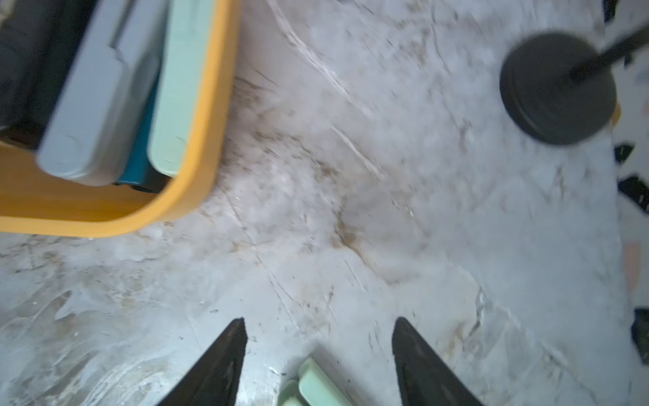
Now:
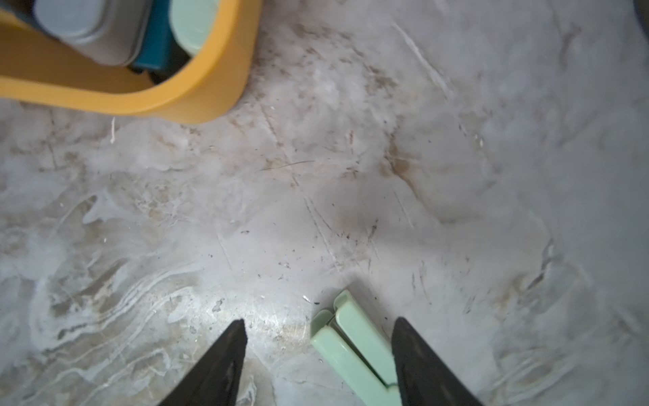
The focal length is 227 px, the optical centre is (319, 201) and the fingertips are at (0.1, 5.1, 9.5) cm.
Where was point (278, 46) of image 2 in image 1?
[241, 149]
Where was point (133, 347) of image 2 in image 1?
out of view
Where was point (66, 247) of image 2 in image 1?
[34, 346]
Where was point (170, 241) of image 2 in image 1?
[142, 328]
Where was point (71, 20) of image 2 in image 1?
[67, 164]
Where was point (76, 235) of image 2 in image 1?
[47, 333]
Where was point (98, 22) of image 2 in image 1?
[89, 163]
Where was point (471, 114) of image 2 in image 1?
[400, 191]
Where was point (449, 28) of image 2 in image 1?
[375, 128]
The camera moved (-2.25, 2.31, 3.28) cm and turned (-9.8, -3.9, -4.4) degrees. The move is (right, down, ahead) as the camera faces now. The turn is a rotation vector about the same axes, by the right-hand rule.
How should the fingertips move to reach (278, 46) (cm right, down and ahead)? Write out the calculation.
In image 1: (241, 149)
Lens distortion: small, but non-square pixels can throw off triangulation
Estimated depth ≈ 16.9 cm
Right of the camera ≈ -3.1 cm
Down from the camera ≈ -10.8 cm
From the fingertips = (right, down, depth) − fingertips = (-3.1, -10.8, 16.9) − (0.1, 5.1, 9.5) = (-3.2, -15.9, 7.4) cm
Between the fingers? no
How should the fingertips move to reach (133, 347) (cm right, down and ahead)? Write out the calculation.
In image 1: out of view, so can't triangulate
Estimated depth ≈ 17.4 cm
Right of the camera ≈ -14.3 cm
Down from the camera ≈ 10.4 cm
From the fingertips = (right, down, depth) − fingertips = (-14.3, 10.4, 17.4) − (0.1, 5.1, 9.5) = (-14.4, 5.3, 7.9) cm
Between the fingers? no
